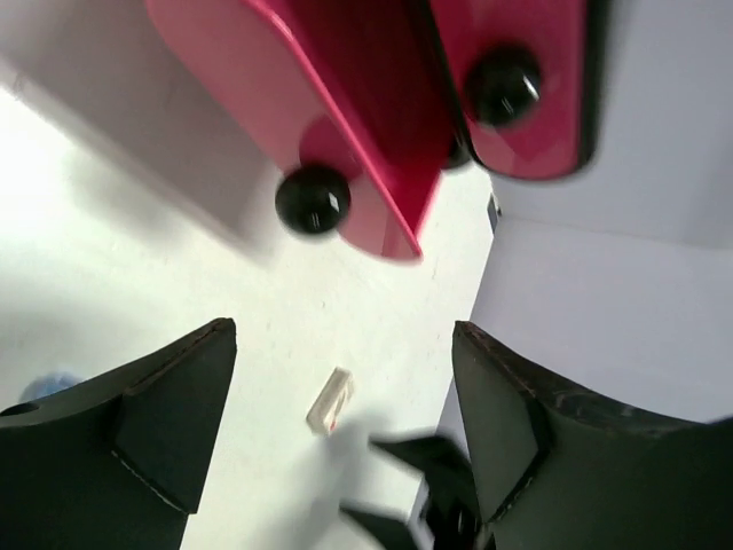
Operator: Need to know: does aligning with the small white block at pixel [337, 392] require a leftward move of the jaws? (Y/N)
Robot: Y
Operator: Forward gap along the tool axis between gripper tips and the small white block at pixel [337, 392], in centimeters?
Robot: 9.9 centimeters
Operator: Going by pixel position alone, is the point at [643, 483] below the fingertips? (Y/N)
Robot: Y
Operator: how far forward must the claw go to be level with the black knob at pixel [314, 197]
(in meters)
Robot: 0.052 meters
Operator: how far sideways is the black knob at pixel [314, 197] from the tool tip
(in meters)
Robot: 0.012 meters left
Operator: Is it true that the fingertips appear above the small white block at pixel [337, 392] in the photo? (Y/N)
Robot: Y
